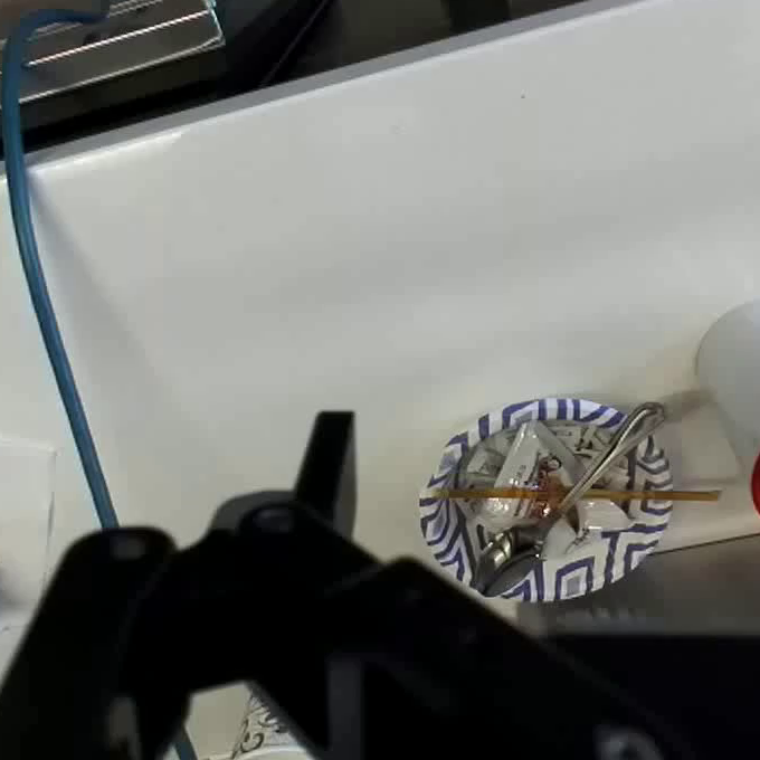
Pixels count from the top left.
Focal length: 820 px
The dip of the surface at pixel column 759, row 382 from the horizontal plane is 82°.
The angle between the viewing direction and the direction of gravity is 32°.
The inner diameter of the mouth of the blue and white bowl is 138 mm.
